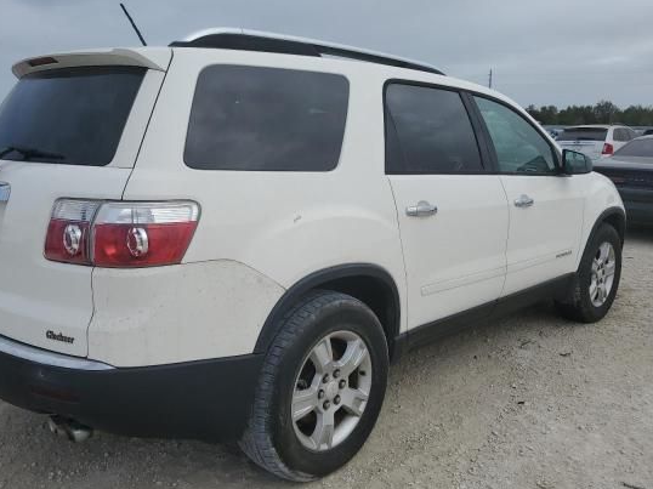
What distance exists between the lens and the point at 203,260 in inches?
84.7

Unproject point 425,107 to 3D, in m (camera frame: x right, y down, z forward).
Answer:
(0.52, -0.72, 3.34)

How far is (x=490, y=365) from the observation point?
4.04 metres

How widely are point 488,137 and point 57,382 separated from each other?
8.86 ft

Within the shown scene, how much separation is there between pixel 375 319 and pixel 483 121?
1578 mm

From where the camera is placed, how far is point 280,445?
247 centimetres

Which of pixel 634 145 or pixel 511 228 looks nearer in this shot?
pixel 511 228

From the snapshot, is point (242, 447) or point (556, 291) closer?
point (242, 447)

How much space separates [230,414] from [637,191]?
7379 millimetres

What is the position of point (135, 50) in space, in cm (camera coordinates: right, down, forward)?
(-70, -71, 227)

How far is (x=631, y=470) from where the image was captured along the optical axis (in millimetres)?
2850

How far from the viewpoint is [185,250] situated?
2.11 meters

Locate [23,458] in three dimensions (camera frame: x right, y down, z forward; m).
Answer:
(-1.43, 1.01, 2.91)

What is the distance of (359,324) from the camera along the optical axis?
2.73 metres

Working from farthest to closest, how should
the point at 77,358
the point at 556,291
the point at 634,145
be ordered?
the point at 634,145 > the point at 556,291 > the point at 77,358

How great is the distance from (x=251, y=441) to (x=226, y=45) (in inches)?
63.7

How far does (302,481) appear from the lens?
2.67 meters

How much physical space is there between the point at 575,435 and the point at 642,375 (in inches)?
40.3

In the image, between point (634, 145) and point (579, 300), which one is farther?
point (634, 145)

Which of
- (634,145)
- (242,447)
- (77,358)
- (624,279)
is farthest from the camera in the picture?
(634,145)

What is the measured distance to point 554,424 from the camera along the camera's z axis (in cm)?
326

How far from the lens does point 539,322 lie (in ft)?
16.1

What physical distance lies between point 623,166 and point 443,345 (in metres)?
5.30
